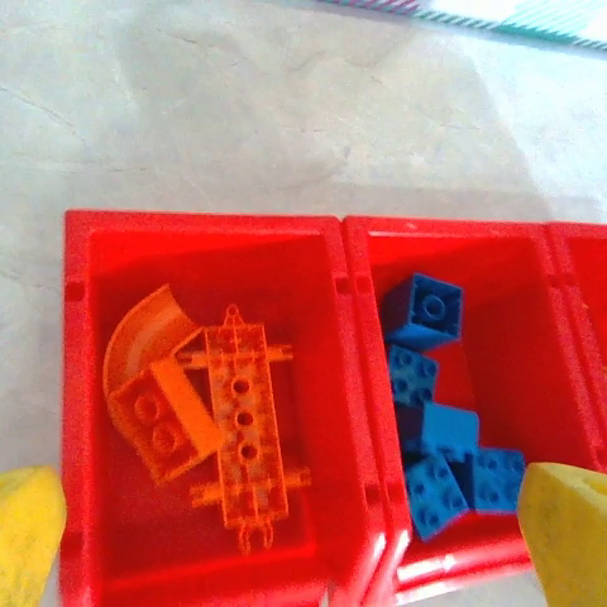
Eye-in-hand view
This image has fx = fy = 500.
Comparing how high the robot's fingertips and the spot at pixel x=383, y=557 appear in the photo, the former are higher.
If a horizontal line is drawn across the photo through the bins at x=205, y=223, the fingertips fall below it.
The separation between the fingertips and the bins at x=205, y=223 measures 145 mm.
